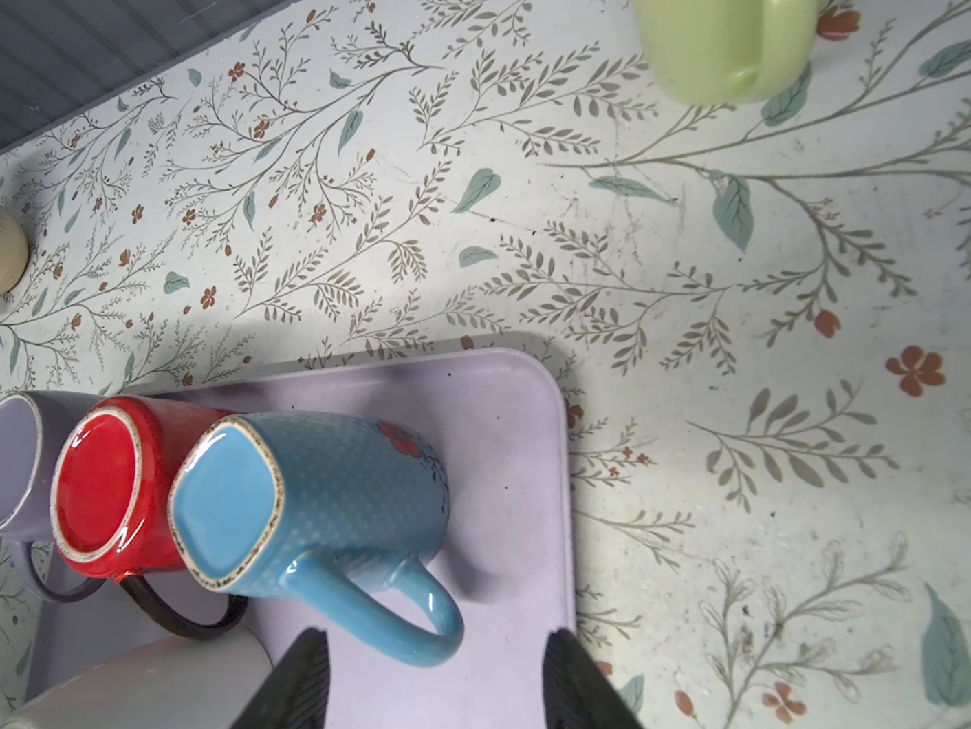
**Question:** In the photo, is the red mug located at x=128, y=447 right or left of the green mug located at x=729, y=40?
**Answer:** Left

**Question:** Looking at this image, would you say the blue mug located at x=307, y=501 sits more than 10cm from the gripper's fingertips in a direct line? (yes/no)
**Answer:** No

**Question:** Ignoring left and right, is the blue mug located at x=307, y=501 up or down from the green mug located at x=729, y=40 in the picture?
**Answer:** Down

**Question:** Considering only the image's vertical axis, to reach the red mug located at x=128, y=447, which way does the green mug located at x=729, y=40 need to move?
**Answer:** Down

